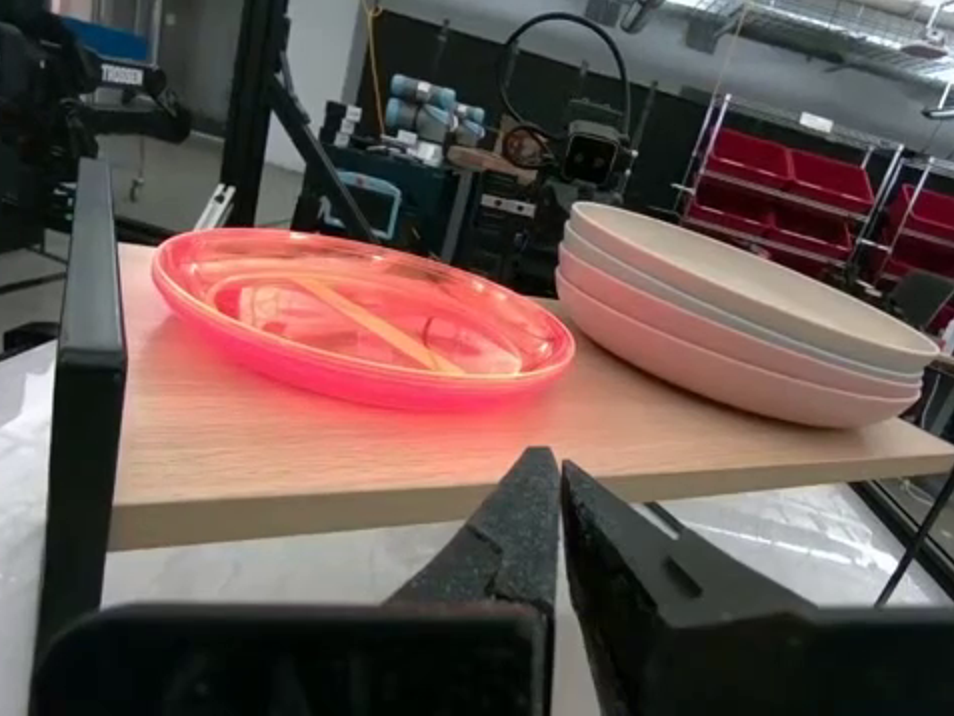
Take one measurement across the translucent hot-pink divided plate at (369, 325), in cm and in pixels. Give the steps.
Real span: about 13.2 cm
Edges: (152, 273), (563, 370)
Apparent span = sqrt((563 - 152)^2 + (370 - 273)^2) = 422 px
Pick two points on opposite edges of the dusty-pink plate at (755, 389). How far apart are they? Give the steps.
Real span: about 14.3 cm
Edges: (569, 313), (877, 421)
Apparent span = sqrt((877 - 569)^2 + (421 - 313)^2) = 326 px
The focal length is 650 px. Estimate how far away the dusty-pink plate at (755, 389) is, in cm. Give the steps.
Distance from the camera = focal length * real span / apparent span = 650 * 14.3 / 326 = 28.5 cm
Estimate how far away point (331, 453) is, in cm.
16.2
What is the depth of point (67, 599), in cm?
12.4
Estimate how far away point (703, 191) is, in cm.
379.7
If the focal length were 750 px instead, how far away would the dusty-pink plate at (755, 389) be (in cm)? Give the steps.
Distance from the camera = focal length * real span / apparent span = 750 * 14.3 / 326 = 32.9 cm
